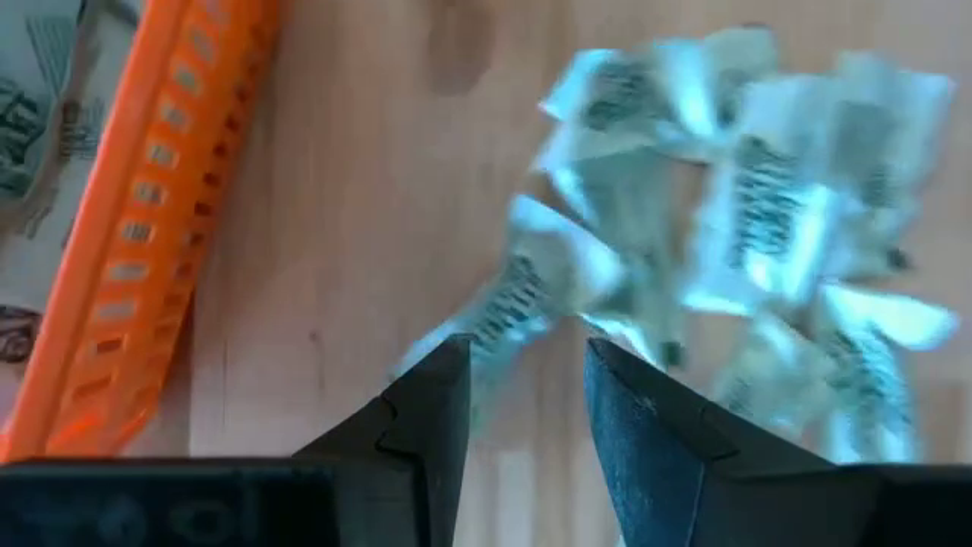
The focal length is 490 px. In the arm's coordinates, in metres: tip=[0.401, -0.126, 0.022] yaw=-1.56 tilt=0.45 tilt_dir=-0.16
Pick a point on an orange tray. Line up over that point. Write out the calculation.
Orange tray: pixel (85, 407)
Where the gripper would land: (523, 358)
Gap right in the image ≈ -0.080 m
Gap up in the image ≈ -0.005 m
Image right, in the arm's axes = (cos(yaw), sin(yaw)) = (cos(-1.56), sin(-1.56)) = (0.011, -1.000)
Image up, in the arm's axes = (-sin(yaw), cos(yaw)) = (1.000, 0.011)
Move = gap right × image right + gap up × image up = -0.080 × (0.011, -1.000) + (-0.005) × (1.000, 0.011) = (-0.006, 0.080) m
Target = tip + move = (0.401, -0.126) + (-0.006, 0.080) = (0.395, -0.046) m
Length of the move = √((-0.006)² + 0.080²) = 0.080 m
Already lined up (within 0.02 m)? 0.080 ≥ 0.02, so no
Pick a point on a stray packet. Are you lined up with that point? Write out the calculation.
Stray packet: pixel (764, 218)
Where the gripper would land: (523, 358)
Gap right in the image ≈ 0.062 m
Gap up in the image ≈ 0.036 m
Image right, in the arm's axes = (cos(yaw), sin(yaw)) = (cos(-1.56), sin(-1.56)) = (0.011, -1.000)
Image up, in the arm's axes = (-sin(yaw), cos(yaw)) = (1.000, 0.011)
Move = gap right × image right + gap up × image up = 0.062 × (0.011, -1.000) + 0.036 × (1.000, 0.011) = (0.037, -0.062) m
Target = tip + move = (0.401, -0.126) + (0.037, -0.062) = (0.438, -0.188) m
Length of the move = √(0.037² + (-0.062)²) = 0.072 m
Lined up (within 0.02 m)? 0.072 ≥ 0.02, so no
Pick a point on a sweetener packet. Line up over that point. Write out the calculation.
Sweetener packet: pixel (892, 99)
Where the gripper would land: (523, 358)
Gap right in the image ≈ 0.101 m
Gap up in the image ≈ 0.070 m
Image right, in the arm's axes = (cos(yaw), sin(yaw)) = (cos(-1.56), sin(-1.56)) = (0.011, -1.000)
Image up, in the arm's axes = (-sin(yaw), cos(yaw)) = (1.000, 0.011)
Move = gap right × image right + gap up × image up = 0.101 × (0.011, -1.000) + 0.070 × (1.000, 0.011) = (0.071, -0.100) m
Target = tip + move = (0.401, -0.126) + (0.071, -0.100) = (0.472, -0.226) m
Length of the move = √(0.071² + (-0.100)²) = 0.123 m
Already lined up (within 0.02 m)? 0.123 ≥ 0.02, so no
